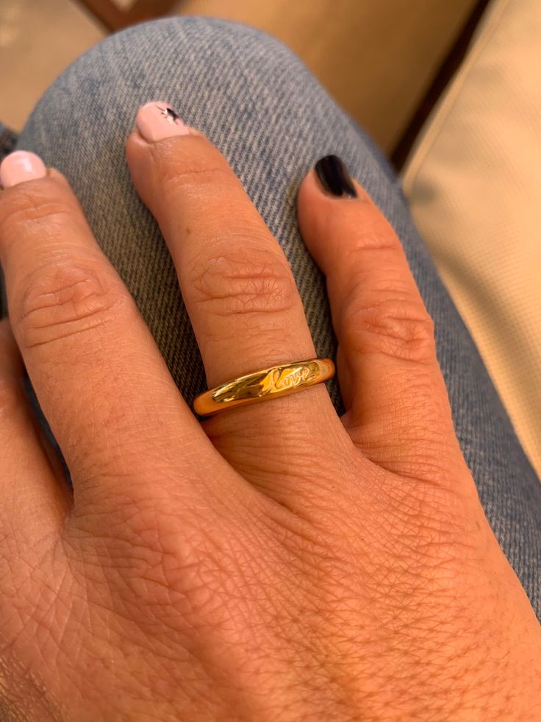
**Question:** Depth to the gold ring @ (264, 385), please. Answer in cm. Digits only.
**Answer:** 11

**Question:** Longest visible extent of the gold ring @ (264, 385), in cm? Digits only.
**Answer:** 2

